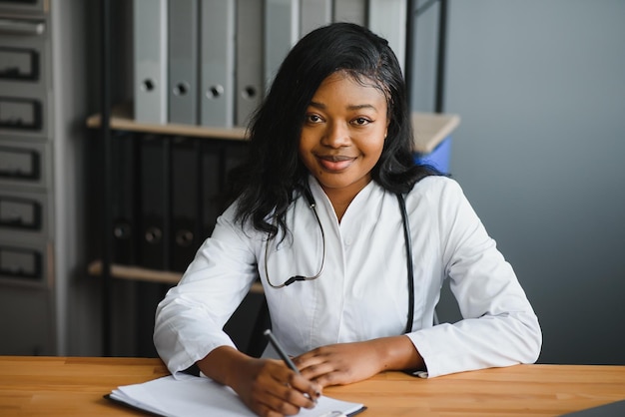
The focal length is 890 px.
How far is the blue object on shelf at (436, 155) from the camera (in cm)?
241.9
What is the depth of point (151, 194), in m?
2.46
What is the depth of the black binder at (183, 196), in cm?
244.3
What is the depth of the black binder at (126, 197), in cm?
249.0
